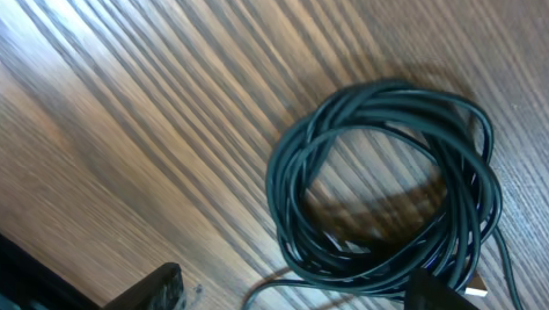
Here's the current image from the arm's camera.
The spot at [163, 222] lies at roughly 203 mm from the camera.
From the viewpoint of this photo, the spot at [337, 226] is 187 mm away.
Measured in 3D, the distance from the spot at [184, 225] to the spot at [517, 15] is 177 mm.
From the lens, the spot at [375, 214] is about 180 mm away.
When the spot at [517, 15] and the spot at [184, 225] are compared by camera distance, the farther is the spot at [184, 225].
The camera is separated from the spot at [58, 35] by 161 mm.
